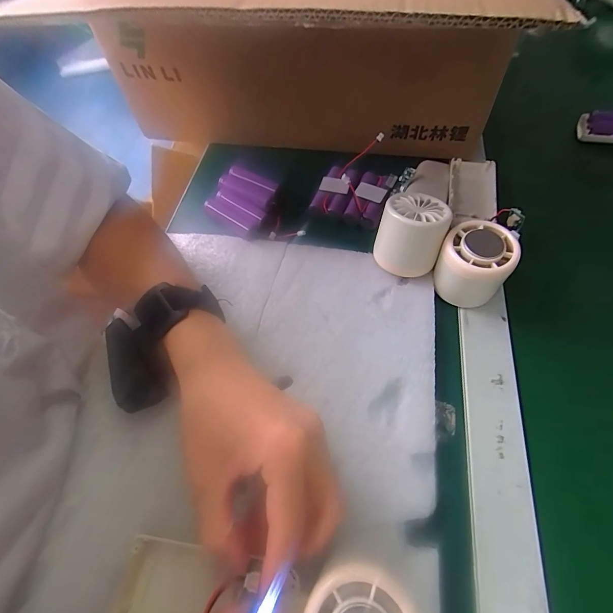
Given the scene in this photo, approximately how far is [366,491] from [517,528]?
9.8 cm

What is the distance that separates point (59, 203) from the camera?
9.71 inches

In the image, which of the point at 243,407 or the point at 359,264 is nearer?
the point at 243,407

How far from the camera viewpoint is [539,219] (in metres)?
0.513

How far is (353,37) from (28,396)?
322 millimetres

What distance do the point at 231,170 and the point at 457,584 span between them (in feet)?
1.346

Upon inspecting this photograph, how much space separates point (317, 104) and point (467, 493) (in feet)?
1.230

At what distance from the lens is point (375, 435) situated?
0.241 m

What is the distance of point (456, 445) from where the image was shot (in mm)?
245

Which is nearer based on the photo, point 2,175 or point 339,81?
point 2,175

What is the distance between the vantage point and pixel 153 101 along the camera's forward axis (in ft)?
1.281

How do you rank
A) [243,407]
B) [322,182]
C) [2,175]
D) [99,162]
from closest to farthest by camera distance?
[243,407] < [2,175] < [99,162] < [322,182]

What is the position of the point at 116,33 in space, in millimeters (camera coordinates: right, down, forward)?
(-191, -274, 336)

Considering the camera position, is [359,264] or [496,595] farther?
[359,264]

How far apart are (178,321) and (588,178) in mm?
537

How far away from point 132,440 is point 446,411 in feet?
0.767

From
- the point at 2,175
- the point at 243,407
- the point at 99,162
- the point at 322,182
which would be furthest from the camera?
the point at 322,182

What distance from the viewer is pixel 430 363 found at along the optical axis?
0.862 ft

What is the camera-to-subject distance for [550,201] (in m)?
0.486

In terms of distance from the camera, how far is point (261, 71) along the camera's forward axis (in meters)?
0.333

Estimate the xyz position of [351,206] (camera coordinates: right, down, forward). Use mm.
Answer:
(45, -100, 337)

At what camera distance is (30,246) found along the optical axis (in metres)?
0.232

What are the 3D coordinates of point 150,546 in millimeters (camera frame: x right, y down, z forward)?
(-99, 151, 212)
